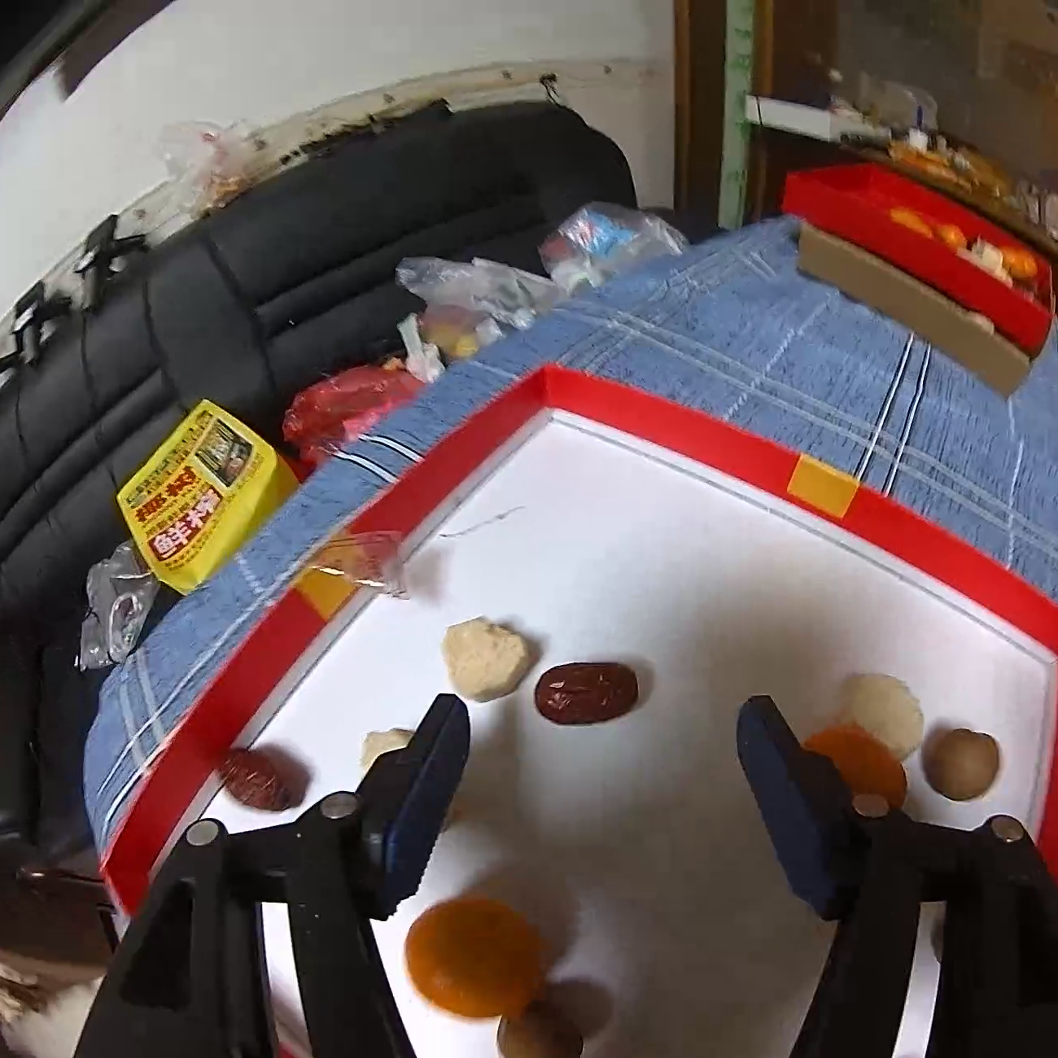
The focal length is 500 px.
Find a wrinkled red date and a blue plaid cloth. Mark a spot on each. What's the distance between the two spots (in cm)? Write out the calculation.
Wrinkled red date: pixel (584, 692), depth ≈ 13.1 cm
Blue plaid cloth: pixel (761, 317), depth ≈ 27.2 cm
Gap in the image plane ≈ 22.1 cm
Depth gap = 27.2 − 13.1 = 14.1 cm
Distance = √(gap in the image plane² + depth gap²) = √(22.1² + 14.1²) = 26.2 cm
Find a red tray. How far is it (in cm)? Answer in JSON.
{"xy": [842, 200], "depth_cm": 26.4}
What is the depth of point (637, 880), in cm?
11.5
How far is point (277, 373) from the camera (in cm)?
71.1
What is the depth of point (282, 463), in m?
0.506
